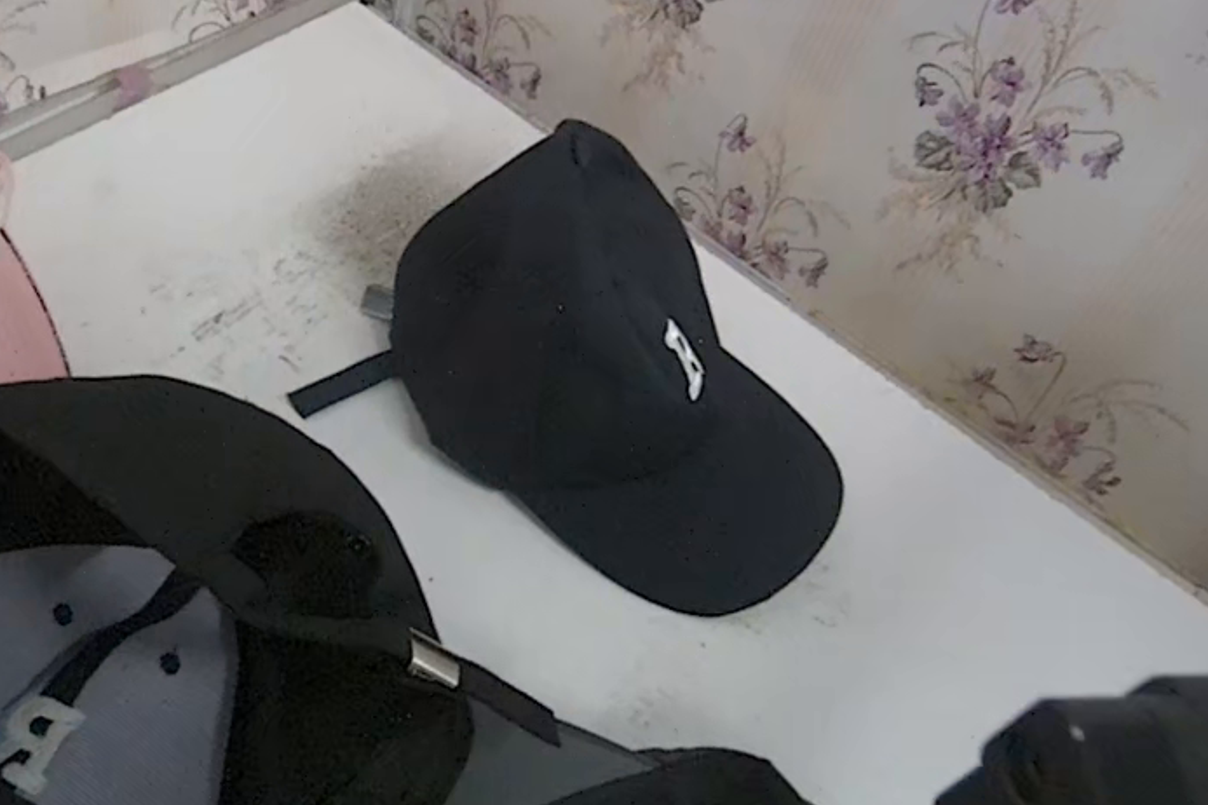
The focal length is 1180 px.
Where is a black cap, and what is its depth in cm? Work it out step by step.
Pixel: (588, 401)
Opposite edges: (462, 195), (749, 605)
Size in the image = sqrt((749 - 462)^2 + (605 - 195)^2) = 500 px
True size ≈ 22.6 cm
Distance from the camera = focal length * true size / size in the image = 1180 * 22.6 / 500 = 53.3 cm
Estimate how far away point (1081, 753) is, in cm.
12.0
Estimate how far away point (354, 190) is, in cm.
69.1
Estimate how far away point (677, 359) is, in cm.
55.7
